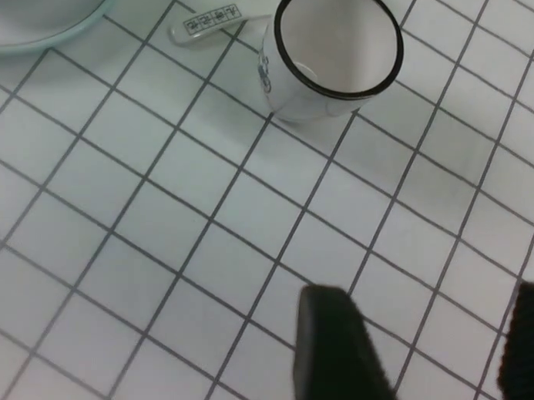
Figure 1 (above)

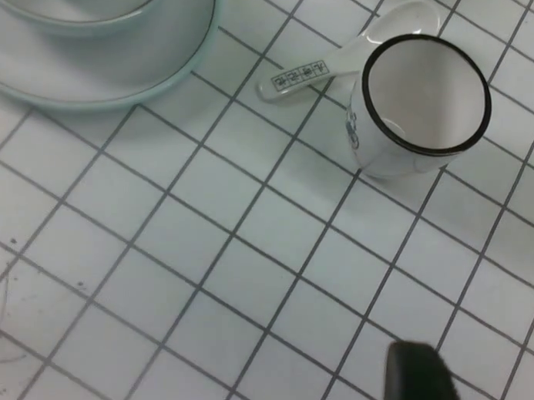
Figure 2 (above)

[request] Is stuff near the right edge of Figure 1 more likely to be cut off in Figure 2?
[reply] yes
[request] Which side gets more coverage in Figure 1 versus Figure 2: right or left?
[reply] right
